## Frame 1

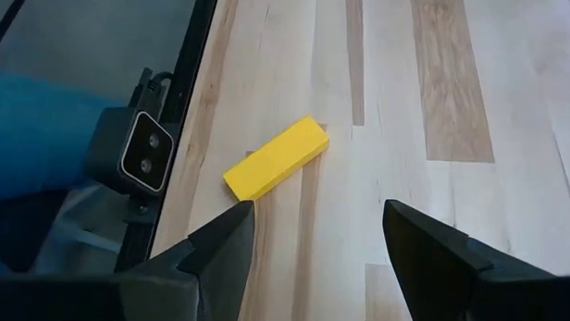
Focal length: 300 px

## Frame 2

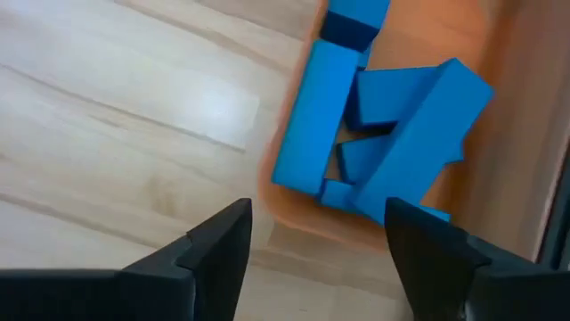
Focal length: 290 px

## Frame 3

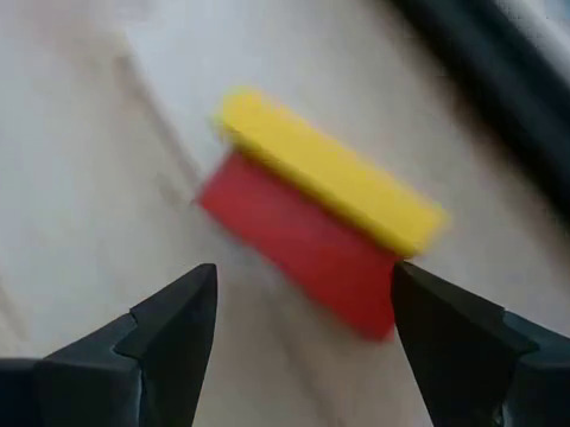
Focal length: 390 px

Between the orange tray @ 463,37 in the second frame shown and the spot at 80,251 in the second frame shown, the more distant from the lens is the orange tray @ 463,37 in the second frame shown.
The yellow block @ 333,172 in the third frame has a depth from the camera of 4.6 inches.
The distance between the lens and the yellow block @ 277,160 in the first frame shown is 8.1 inches.
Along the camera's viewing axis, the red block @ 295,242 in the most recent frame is 4.8 inches out.
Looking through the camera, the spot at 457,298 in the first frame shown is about 2.5 inches away.
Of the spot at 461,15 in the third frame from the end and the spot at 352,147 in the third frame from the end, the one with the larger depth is the spot at 461,15 in the third frame from the end.
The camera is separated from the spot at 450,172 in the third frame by 5.4 inches.
